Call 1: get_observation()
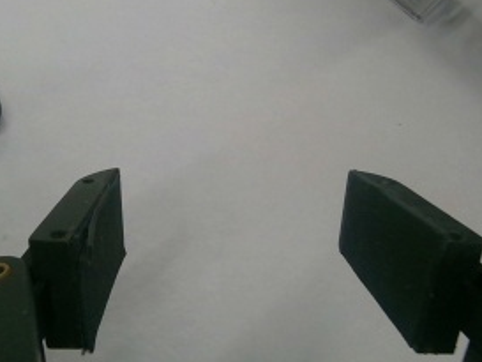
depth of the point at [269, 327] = 15.5 cm
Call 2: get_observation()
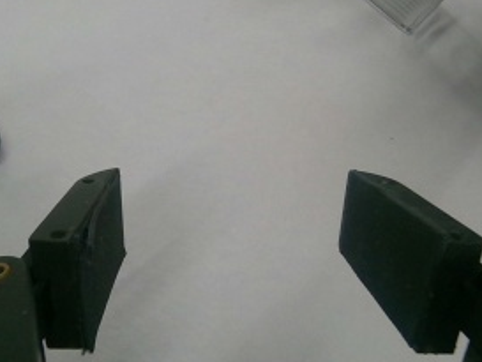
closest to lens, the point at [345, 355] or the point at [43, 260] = the point at [43, 260]
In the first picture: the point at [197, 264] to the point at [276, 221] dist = 4.6 cm
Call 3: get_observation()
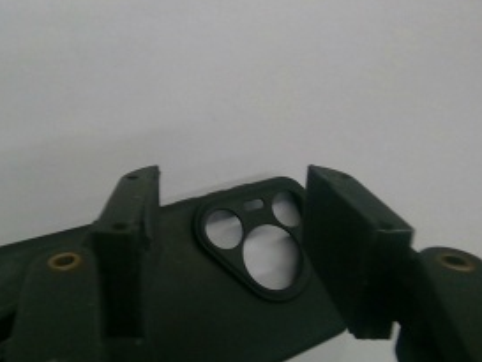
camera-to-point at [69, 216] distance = 15.4 cm
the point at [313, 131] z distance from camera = 22.7 cm
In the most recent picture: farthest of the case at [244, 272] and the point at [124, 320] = the case at [244, 272]
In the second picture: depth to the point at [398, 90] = 29.4 cm
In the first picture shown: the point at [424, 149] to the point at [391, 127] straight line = 2.5 cm
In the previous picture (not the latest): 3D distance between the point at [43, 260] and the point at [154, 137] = 12.4 cm
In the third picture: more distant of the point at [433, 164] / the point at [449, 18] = the point at [449, 18]
